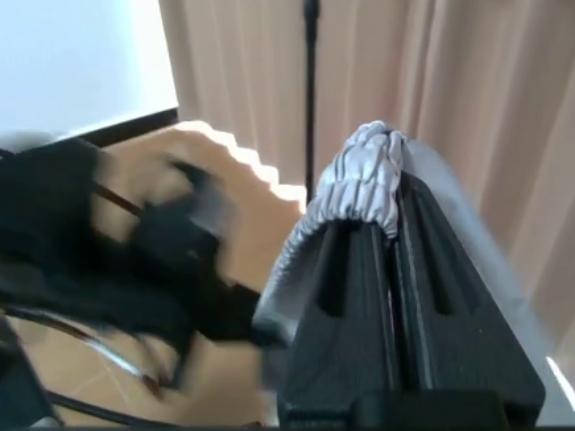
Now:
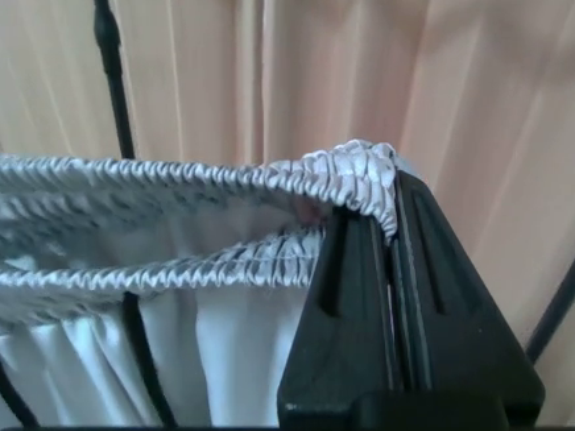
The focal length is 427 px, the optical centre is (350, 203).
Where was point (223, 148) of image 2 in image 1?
[384, 114]
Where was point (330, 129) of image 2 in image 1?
[486, 101]
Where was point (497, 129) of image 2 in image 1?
out of view
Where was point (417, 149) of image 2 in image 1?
[573, 124]
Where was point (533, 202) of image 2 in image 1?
out of view
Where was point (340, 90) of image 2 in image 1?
[501, 63]
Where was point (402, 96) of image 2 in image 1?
[565, 70]
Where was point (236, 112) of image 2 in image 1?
[400, 82]
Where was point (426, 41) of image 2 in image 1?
out of view
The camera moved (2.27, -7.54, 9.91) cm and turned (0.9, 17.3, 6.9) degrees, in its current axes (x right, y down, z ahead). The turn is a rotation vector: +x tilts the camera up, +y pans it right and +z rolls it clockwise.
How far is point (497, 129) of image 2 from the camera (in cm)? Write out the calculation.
Match in image 1: out of view, so can't triangulate
Estimated depth ≈ 77.5 cm
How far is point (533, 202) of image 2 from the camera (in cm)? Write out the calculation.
Match in image 1: out of view, so can't triangulate
Estimated depth ≈ 81.9 cm
